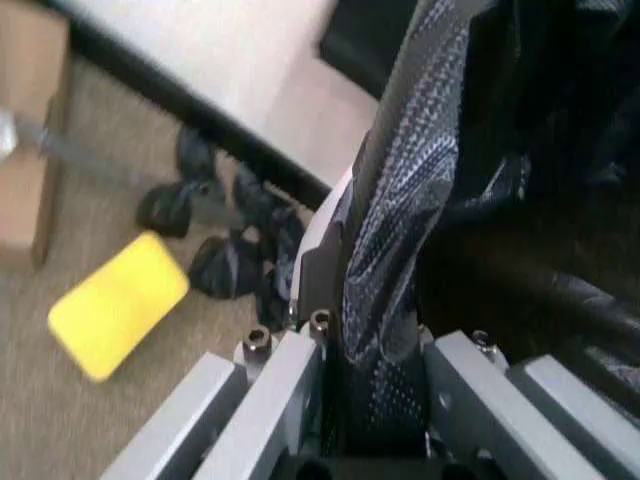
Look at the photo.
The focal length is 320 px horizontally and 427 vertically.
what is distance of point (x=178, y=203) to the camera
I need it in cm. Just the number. 37.1
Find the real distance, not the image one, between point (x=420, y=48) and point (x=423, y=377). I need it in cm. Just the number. 6.3
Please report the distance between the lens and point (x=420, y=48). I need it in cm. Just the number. 7.9
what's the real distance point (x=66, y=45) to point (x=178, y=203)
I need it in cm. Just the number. 16.0
